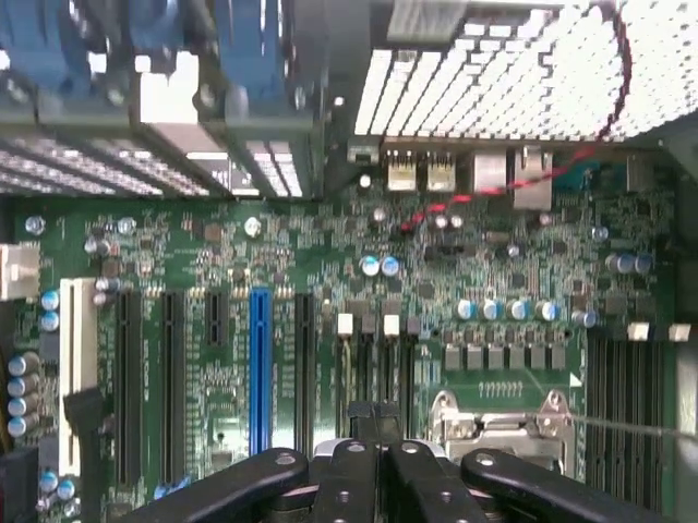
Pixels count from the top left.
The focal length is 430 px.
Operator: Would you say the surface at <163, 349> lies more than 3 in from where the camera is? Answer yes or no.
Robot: Yes
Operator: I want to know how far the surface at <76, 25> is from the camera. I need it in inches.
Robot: 3.2 in
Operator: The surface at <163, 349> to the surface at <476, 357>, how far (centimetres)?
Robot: 14.7 cm
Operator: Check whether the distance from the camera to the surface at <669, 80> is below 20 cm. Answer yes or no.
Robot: Yes
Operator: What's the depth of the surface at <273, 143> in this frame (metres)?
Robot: 0.108 m
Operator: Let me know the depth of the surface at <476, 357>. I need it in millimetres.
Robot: 203 mm
